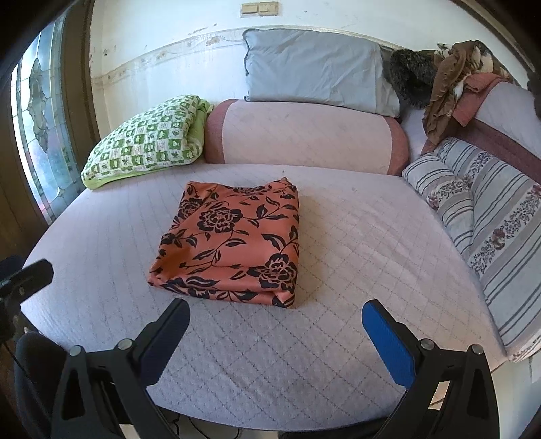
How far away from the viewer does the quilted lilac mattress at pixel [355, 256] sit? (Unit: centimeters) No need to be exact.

37 centimeters

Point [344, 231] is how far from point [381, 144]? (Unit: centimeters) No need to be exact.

62 centimeters

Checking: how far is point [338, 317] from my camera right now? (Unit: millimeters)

276 millimeters

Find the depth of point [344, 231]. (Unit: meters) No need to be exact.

0.43 meters

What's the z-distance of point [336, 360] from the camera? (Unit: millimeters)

228 millimeters

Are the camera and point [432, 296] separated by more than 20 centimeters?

yes

